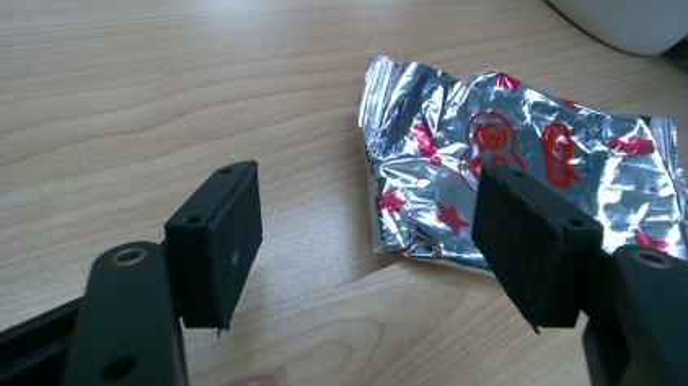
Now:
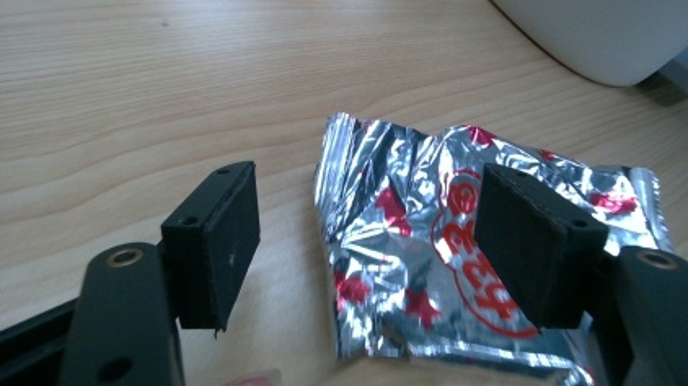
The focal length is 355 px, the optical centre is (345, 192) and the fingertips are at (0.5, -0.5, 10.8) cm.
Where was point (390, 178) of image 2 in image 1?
[423, 116]
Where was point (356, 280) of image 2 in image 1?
[392, 195]
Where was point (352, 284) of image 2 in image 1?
[389, 197]
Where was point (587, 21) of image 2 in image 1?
out of view
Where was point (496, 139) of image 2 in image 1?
[521, 86]
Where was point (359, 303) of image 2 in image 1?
[395, 213]
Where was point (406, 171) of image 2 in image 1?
[438, 110]
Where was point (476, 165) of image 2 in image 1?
[501, 108]
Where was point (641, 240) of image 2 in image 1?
[658, 178]
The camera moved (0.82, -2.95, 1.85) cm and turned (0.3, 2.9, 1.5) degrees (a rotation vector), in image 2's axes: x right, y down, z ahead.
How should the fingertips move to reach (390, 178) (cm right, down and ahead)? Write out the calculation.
Match in image 1: (423, 116)
Lens distortion: small
Without the rotation = (423, 116) rotated by (-0.3, -2.9, -1.5) degrees = (402, 117)
Shift in y = 117 − 178 = -61 px
Pixels from centre = 117 − 192 = -75 px
Depth = (focal length × move down − pixels from centre × move ahead) / shift = (355 × (-2.95) − (-75) × 1.85) / (-61) = (-1047.25 − (-138.75)) / (-61) = -908.5 / (-61) = 14.9 cm
Right of the camera = (x − centre x) × depth / focal length = (390 − 345) × 14.9 / 355 = 1.9 cm
Down from the camera = (y − centre y) × depth / focal length = (178 − 192) × 14.9 / 355 = -0.6 cm
Offset = (right, down, depth) − fingertips = (1.9, -0.6, 14.9) − (0.5, -0.5, 10.8) = (1.4, -0.1, 4.1) cm
Would closing now pinch that exact spot? no
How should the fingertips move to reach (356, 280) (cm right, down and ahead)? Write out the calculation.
Match in image 1: (392, 195)
Lens distortion: small
Without the rotation = (392, 195) rotated by (-0.3, -2.9, -1.5) degrees = (374, 196)
Shift in y = 196 − 280 = -84 px
Pixels from centre = 196 − 192 = 4 px
Depth = (focal length × move down − pixels from centre × move ahead) / shift = (355 × (-2.95) − 4 × 1.85) / (-84) = (-1047.25 − 7.4) / (-84) = -1054.65 / (-84) = 12.6 cm
Right of the camera = (x − centre x) × depth / focal length = (356 − 345) × 12.6 / 355 = 0.4 cm
Down from the camera = (y − centre y) × depth / focal length = (280 − 192) × 12.6 / 355 = 3.1 cm
Offset = (right, down, depth) − fingertips = (0.4, 3.1, 12.6) − (0.5, -0.5, 10.8) = (-0.1, 3.6, 1.8) cm
Would closing now pinch that exact spot? no
